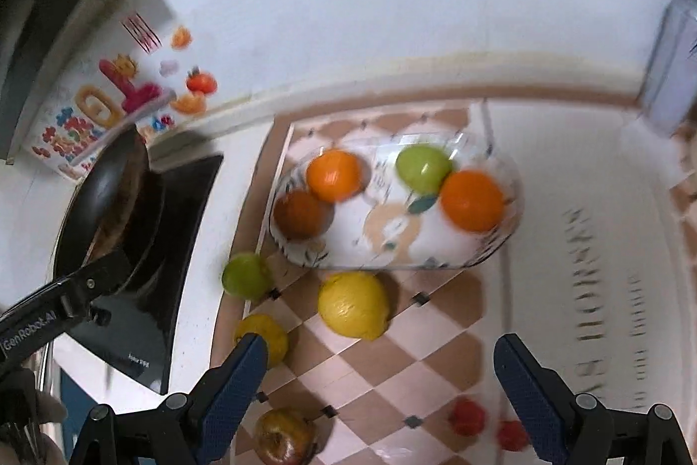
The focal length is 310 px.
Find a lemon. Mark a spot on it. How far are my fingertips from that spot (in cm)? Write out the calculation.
Where the fingertips would meet: pixel (382, 337), depth ≈ 12.9 cm
Lemon: pixel (353, 305), depth ≈ 25.6 cm
Forward = object depth − fingertip depth = 25.6 − 12.9 = 12.7 cm
Right of the fingertips ≈ -2.3 cm
Down from the fingertips ≈ 0.8 cm
Total distance = √(forward² + right² + down²) = √(12.7² + (-2.3)² + 0.8²) = 12.9 cm
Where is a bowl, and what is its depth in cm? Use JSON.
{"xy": [512, 208], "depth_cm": 27.5}
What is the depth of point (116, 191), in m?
0.274
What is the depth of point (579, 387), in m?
0.219
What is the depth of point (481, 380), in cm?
24.8
